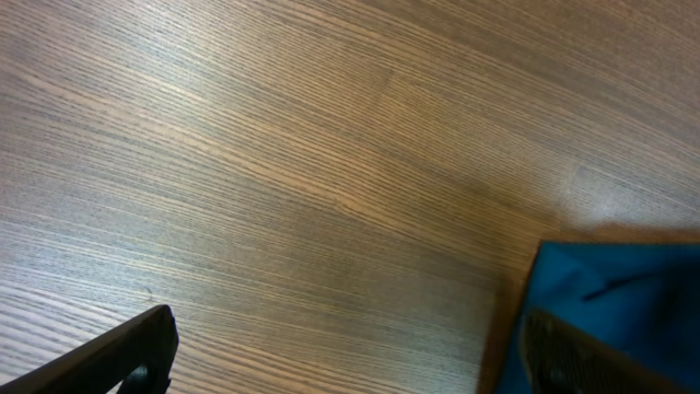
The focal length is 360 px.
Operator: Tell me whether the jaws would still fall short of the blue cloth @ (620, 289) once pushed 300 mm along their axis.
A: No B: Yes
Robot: A: No
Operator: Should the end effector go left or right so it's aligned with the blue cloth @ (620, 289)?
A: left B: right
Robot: B: right
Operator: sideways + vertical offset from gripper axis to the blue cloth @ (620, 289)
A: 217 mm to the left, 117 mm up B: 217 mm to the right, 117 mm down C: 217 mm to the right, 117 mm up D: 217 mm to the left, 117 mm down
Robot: B: 217 mm to the right, 117 mm down
